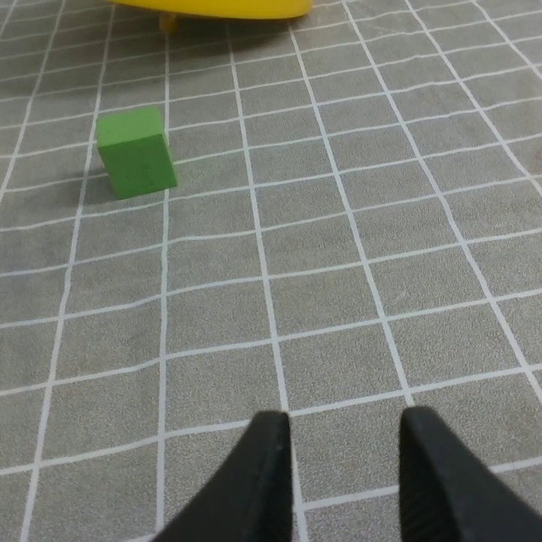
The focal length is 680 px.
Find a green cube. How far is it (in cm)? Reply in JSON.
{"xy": [131, 141], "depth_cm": 37.5}
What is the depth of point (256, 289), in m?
0.325
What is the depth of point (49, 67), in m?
0.546
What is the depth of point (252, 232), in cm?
35.8
